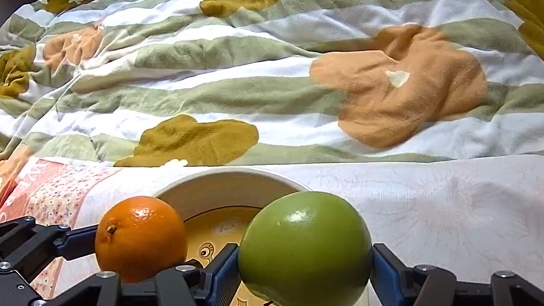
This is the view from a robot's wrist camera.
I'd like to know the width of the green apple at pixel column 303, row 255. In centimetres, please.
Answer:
Somewhere near 4.7 cm.
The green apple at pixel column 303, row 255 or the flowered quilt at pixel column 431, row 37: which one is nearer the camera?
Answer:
I'd say the green apple.
